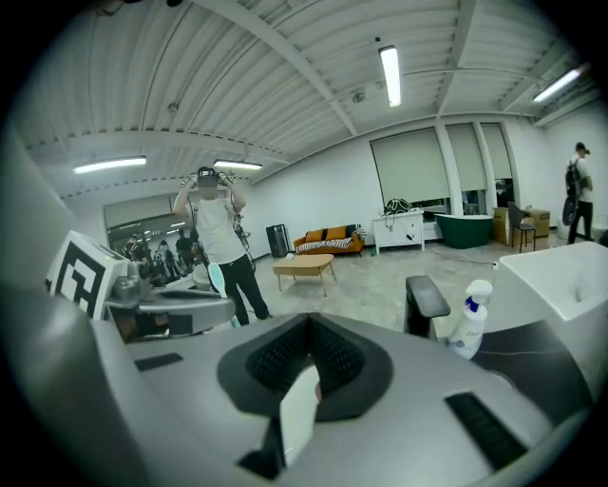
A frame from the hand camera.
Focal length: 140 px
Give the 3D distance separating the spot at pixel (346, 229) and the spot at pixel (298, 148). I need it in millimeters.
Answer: 2427mm.
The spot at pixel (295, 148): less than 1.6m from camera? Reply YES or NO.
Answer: NO.
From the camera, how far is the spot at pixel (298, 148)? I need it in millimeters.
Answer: 3339mm.
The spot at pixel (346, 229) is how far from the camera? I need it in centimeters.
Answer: 340.5cm.
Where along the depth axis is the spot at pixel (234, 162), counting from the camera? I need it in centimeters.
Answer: 249.6cm.
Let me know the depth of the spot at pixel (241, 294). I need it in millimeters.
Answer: 2454mm.
